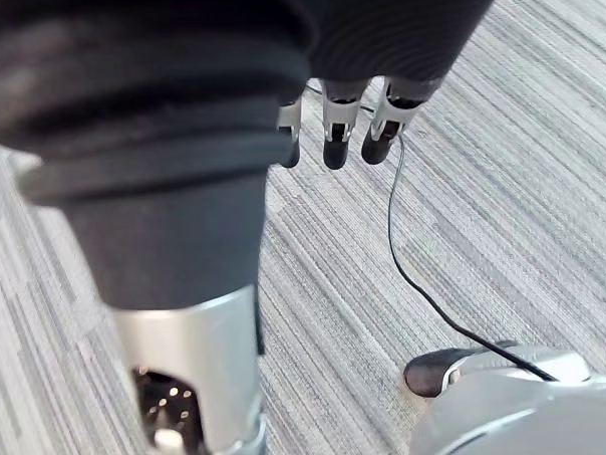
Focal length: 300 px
pixel (490, 151) depth - 56.4 centimeters
pixel (580, 49) distance from viewpoint - 55.4 centimeters
camera range to pixel (309, 379) - 57.2 centimeters
